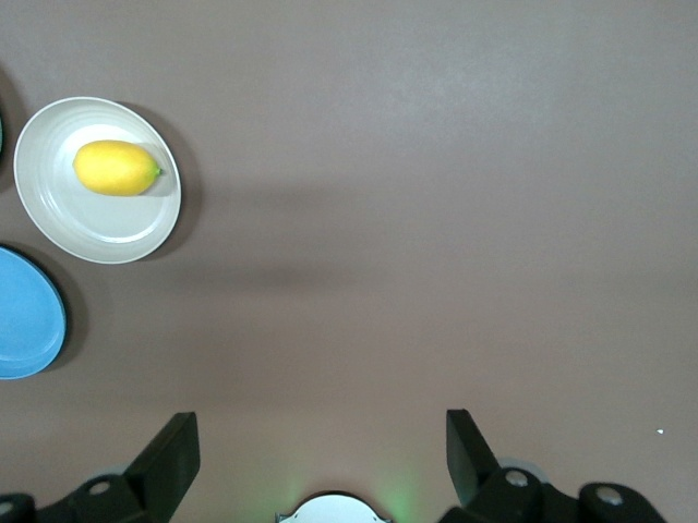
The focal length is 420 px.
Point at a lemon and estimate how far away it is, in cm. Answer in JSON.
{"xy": [115, 167], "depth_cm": 45.8}
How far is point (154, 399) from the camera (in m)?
0.62
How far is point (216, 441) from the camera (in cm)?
63.7
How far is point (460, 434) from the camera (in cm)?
13.0
